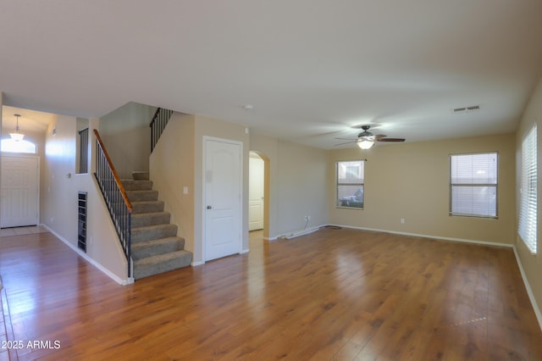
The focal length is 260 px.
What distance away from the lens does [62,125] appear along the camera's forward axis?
230 inches

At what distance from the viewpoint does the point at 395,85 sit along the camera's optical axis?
299 cm

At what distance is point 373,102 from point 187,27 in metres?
2.69

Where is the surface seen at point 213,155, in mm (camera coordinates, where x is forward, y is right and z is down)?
(4664, -1016, -444)

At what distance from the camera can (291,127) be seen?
525 cm

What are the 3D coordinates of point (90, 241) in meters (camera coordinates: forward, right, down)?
(4.49, -3.09, 1.04)

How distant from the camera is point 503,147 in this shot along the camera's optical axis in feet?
19.0

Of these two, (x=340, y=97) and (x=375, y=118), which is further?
(x=375, y=118)

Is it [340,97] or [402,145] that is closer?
[340,97]

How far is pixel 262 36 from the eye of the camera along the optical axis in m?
2.03

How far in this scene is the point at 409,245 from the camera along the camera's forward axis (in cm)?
590

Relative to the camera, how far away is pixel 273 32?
1972 millimetres

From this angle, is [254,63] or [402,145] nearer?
[254,63]

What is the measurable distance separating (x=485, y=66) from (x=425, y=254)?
12.4ft

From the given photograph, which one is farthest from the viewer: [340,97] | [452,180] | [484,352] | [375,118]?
[452,180]

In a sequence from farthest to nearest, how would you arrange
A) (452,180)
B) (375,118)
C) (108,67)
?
1. (452,180)
2. (375,118)
3. (108,67)

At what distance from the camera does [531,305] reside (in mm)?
3012

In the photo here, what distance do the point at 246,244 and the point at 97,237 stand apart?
8.37ft

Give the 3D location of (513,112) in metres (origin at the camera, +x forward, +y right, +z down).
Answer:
(4.12, 3.81, -1.07)

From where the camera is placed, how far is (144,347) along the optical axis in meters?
2.23

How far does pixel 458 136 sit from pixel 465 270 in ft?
11.3

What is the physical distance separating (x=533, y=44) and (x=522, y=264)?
3.72 m

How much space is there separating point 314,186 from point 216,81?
5382 millimetres
